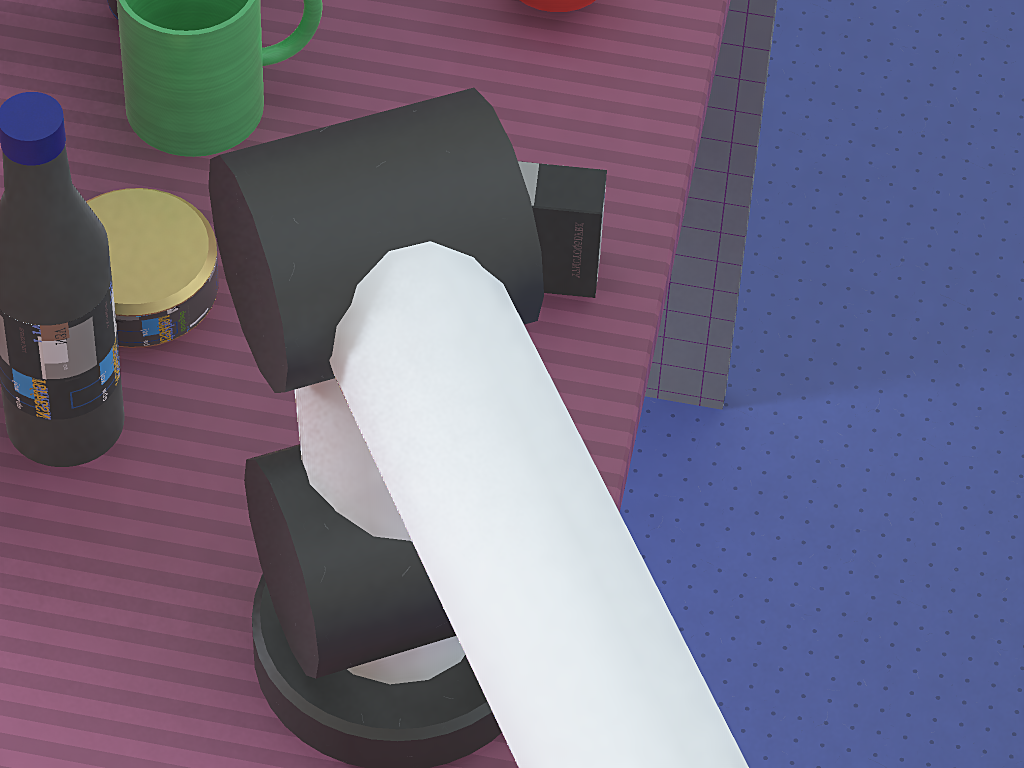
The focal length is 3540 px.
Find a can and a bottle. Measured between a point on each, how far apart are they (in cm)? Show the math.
Can: at (157, 264), depth: about 181.7 cm
Bottle: at (53, 297), depth: about 167.3 cm
Gap across the image: about 4.0 cm
Depth gap = 181.7 - 167.3 = 14.4 cm
Straight-line distance = sqrt(gap across the image^2 + depth gap^2) = sqrt(4.0^2 + 14.4^2) = 14.9 cm
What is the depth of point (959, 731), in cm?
264.5
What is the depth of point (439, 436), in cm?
142.7
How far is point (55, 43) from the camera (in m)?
1.955
